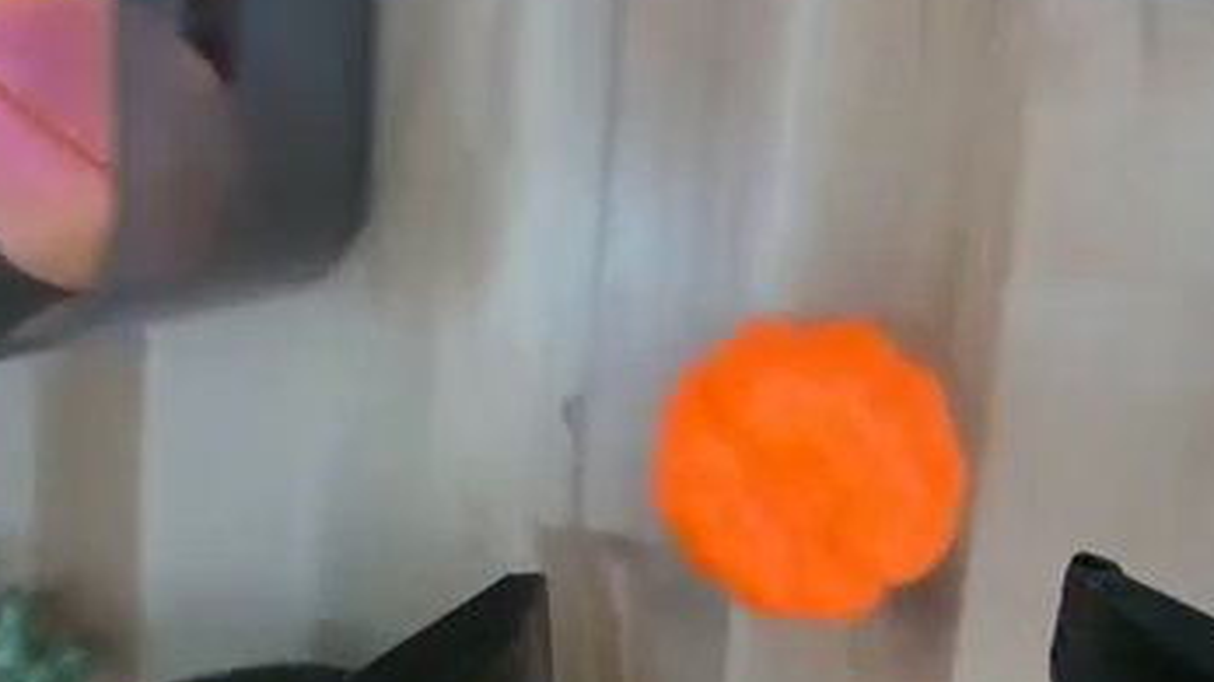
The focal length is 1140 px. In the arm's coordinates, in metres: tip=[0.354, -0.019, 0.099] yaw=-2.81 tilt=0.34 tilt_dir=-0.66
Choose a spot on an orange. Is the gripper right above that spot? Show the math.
Orange: pixel (813, 466)
Spot straight below the gripper: (842, 514)
Offset right in the picture: about -0.005 m
Offset up in the picture: about 0.007 m
Picture right, in the arm's axes = (cos(yaw), sin(yaw)) = (cos(-2.81), sin(-2.81)) = (-0.946, -0.326)
Picture up, in the arm's axes = (-sin(yaw), cos(yaw)) = (0.326, -0.946)
Move = offset right * picture right + offset up * picture up = -0.005 * (-0.946, -0.326) + 0.007 * (0.326, -0.946) = (0.007, -0.005) m
Target = tip + move = (0.354, -0.019) + (0.007, -0.005) = (0.361, -0.024) m
Length of the move = sqrt(0.007^2 + (-0.005)^2) = 0.009 m
Lined up (within 0.02 m)? 0.009 < 0.02, so yes
